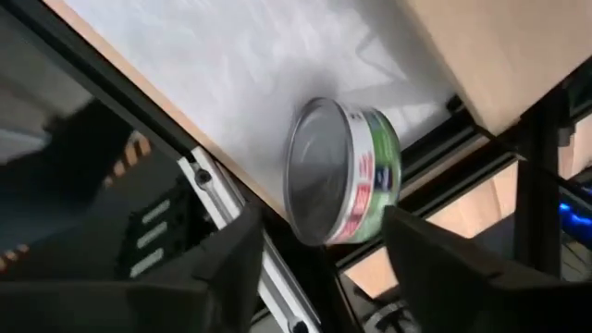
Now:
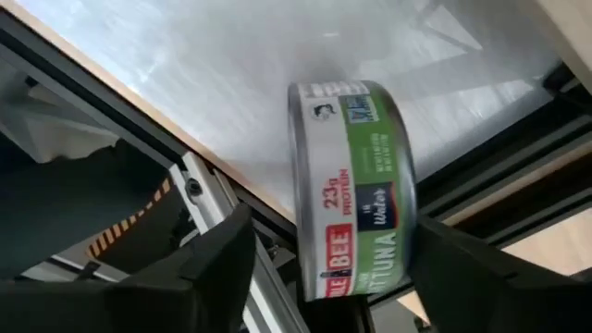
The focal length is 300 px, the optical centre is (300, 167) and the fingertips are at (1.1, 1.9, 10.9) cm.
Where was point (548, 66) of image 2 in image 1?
[448, 95]
